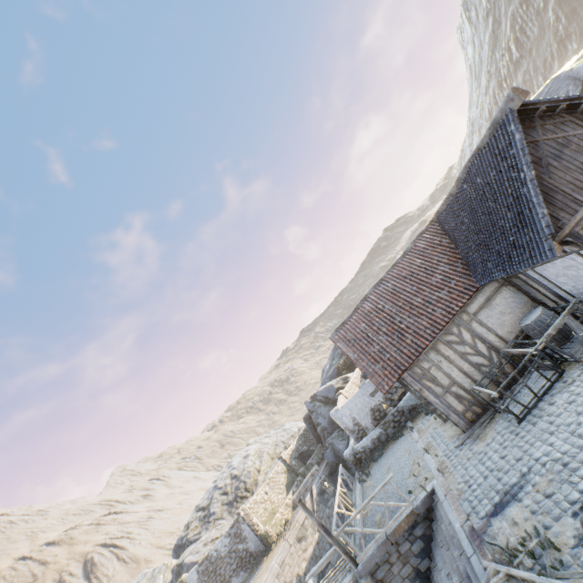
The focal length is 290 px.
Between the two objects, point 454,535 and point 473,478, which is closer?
point 454,535

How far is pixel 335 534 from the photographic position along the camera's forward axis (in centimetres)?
1028

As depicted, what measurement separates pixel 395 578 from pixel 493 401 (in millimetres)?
6817

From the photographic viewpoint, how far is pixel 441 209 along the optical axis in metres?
13.1

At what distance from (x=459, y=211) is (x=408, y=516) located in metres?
11.1

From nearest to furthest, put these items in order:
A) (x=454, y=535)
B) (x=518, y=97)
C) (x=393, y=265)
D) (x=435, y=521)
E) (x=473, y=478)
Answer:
1. (x=518, y=97)
2. (x=454, y=535)
3. (x=473, y=478)
4. (x=435, y=521)
5. (x=393, y=265)

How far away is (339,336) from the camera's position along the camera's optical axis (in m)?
14.3

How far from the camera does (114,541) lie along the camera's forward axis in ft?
156

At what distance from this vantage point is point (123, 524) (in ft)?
176

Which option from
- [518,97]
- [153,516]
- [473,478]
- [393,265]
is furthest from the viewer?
[153,516]

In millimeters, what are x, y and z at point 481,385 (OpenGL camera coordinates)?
(6551, -3252, -10055)

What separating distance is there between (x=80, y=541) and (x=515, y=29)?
143 meters

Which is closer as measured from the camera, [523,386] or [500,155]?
[500,155]

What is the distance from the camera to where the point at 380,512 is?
11508 mm

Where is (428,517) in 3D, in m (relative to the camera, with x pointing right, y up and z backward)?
(4.61, -7.62, -9.81)

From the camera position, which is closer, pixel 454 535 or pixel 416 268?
pixel 454 535

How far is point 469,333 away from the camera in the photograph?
10.8 meters

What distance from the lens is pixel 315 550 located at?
62.6ft

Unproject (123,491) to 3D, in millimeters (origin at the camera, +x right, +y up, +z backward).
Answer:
(-44648, -53117, -77438)

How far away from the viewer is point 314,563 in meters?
18.5

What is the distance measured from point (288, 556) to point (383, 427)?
33.9 feet

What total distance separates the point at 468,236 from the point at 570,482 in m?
7.86

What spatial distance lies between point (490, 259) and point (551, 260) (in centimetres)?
156
